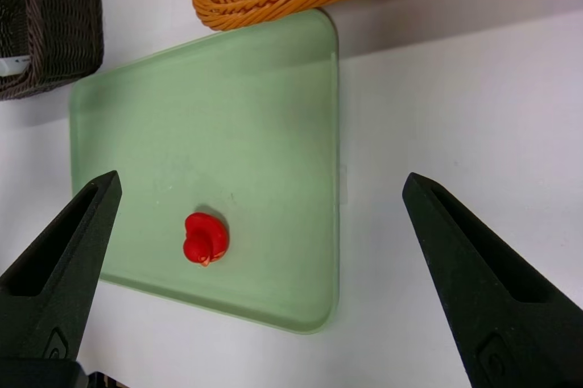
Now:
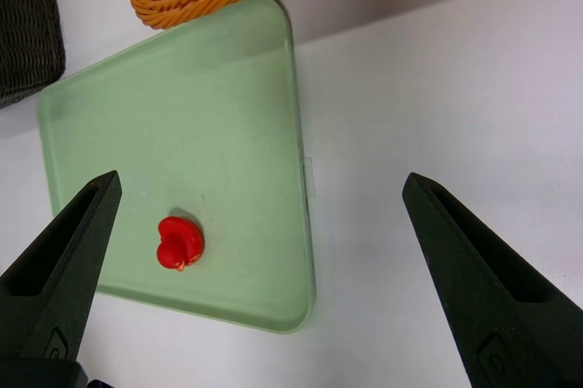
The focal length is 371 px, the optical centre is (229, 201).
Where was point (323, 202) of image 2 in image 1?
[355, 209]
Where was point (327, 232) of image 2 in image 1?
[356, 238]
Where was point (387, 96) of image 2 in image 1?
[427, 114]
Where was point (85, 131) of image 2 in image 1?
[116, 124]
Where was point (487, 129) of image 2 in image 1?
[523, 151]
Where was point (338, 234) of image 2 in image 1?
[367, 241]
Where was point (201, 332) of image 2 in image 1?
[216, 329]
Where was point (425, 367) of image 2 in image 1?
[443, 375]
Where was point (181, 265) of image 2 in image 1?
[206, 260]
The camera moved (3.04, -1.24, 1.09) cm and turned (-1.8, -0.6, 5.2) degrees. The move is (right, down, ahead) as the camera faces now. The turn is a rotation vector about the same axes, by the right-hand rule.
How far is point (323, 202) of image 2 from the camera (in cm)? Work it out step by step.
Same point in image 1: (355, 209)
Lens distortion: small
With the camera's turn undone = (355, 209) rotated by (1.8, 0.6, -5.2) degrees = (359, 186)
Disparity in x = 359 - 323 = 36 px
Pixels from centre = 359 - 229 = 130 px
Depth = (focal length · move right - pixels from centre · move ahead) / disparity = (371 · 3.04 - 130 · 1.09) / 36 = (1127.84 - 141.7) / 36 = 986.14 / 36 = 27.4 cm
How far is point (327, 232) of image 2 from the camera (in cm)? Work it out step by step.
Same point in image 1: (356, 238)
Lens distortion: small
With the camera's turn undone = (356, 238) rotated by (1.8, 0.6, -5.2) degrees = (362, 215)
Disparity in x = 362 - 327 = 35 px
Pixels from centre = 362 - 229 = 133 px
Depth = (focal length · move right - pixels from centre · move ahead) / disparity = (371 · 3.04 - 133 · 1.09) / 35 = (1127.84 - 144.97) / 35 = 982.87 / 35 = 28.1 cm
